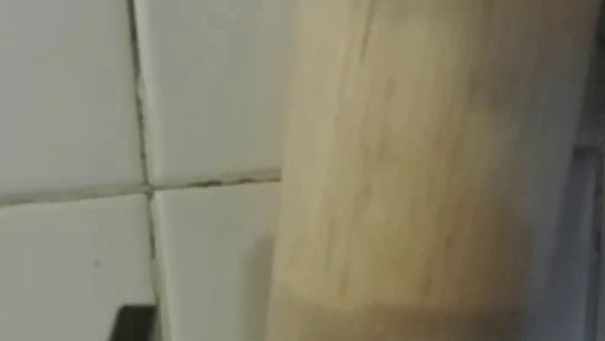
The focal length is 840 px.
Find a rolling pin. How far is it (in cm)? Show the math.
Pixel: (426, 114)
Endpoints: (283, 152), (563, 186)
Size in the image = sqrt((563 - 283)^2 + (186 - 152)^2) = 282 px
Physical size ≈ 5.4 cm
Depth = focal length * physical size / size in the image = 840 * 5.4 / 282 = 16.1 cm
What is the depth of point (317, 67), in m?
0.16
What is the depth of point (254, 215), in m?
0.21
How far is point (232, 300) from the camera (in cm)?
21.3
